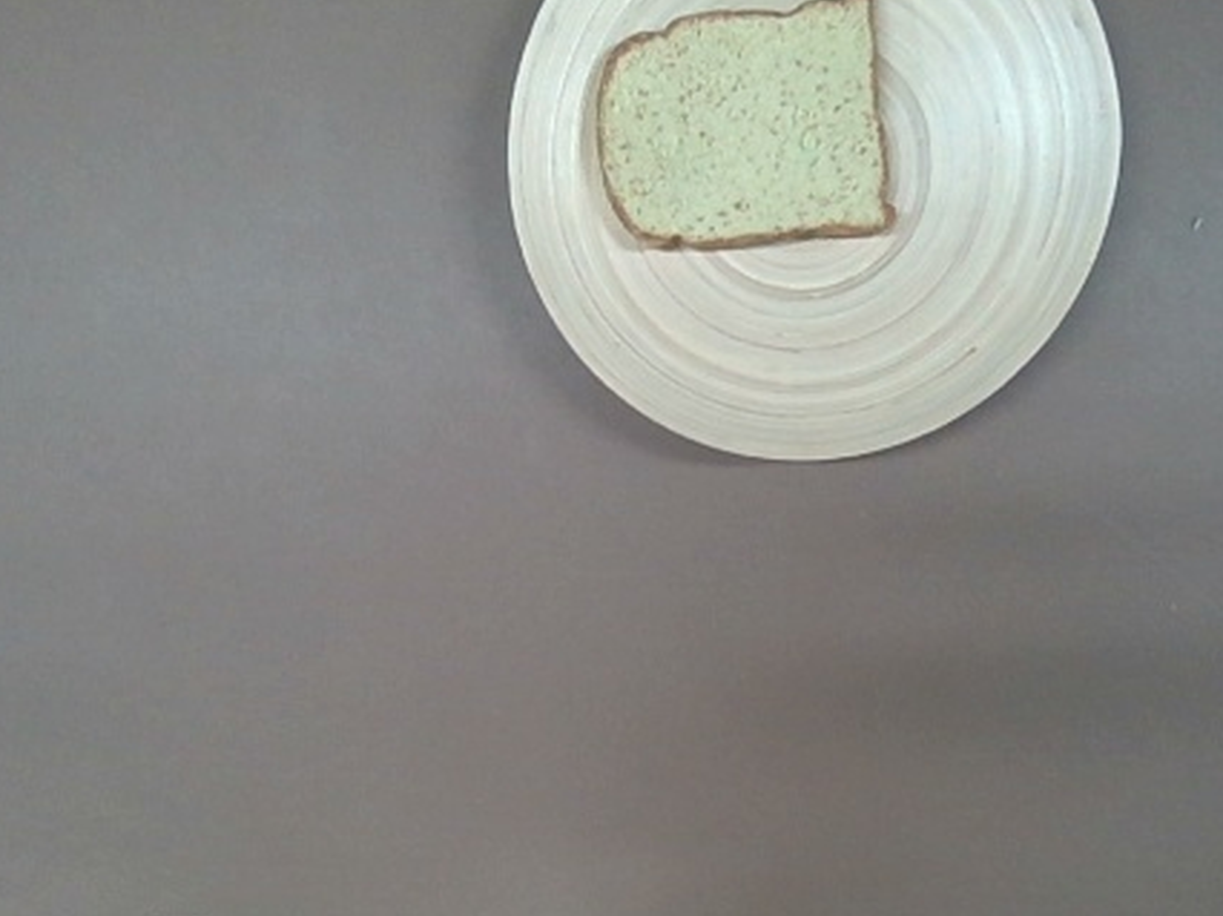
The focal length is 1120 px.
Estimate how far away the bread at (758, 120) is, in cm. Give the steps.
True span ≈ 14.1 cm
Edges: (597, 137), (877, 109)
Span in pixels = √((877 − 597)² + (137 − 109)²) = 281 px
Distance = focal length × true span / span in pixels = 1120 × 14.1 / 281 = 56.2 cm
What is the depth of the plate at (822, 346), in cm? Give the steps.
True span ≈ 30.4 cm
Edges: (512, 165), (1118, 165)
Span in pixels = 1118 − 512 = 606 px
Distance = focal length × true span / span in pixels = 1120 × 30.4 / 606 = 56.2 cm
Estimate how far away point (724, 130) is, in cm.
55.9
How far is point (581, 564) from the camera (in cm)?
63.2
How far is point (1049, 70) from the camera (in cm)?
54.9
